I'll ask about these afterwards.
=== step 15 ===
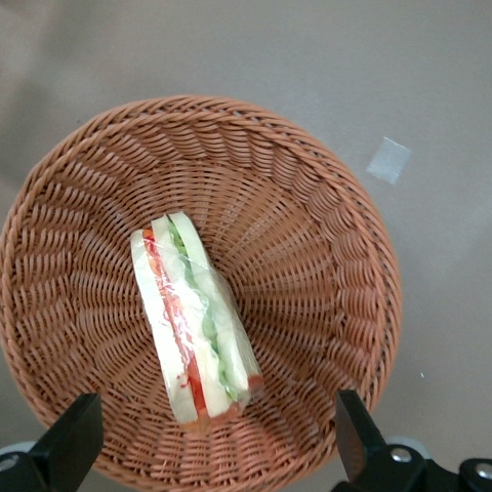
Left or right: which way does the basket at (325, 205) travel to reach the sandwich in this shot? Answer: Left
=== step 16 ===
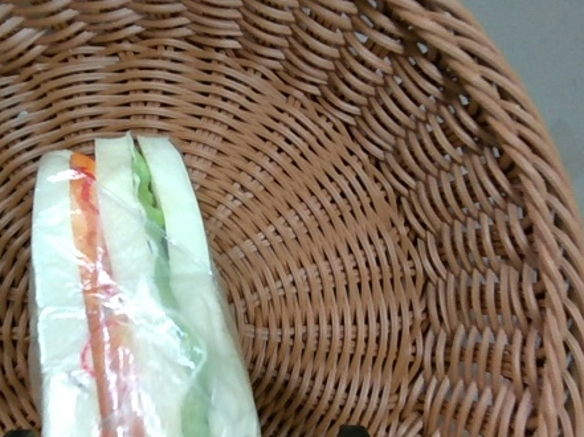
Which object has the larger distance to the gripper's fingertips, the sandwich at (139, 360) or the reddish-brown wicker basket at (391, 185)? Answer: The reddish-brown wicker basket
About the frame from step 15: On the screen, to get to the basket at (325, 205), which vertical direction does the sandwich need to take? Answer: Up
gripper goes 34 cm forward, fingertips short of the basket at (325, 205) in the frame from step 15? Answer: No
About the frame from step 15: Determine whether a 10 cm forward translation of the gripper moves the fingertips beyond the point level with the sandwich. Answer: Yes
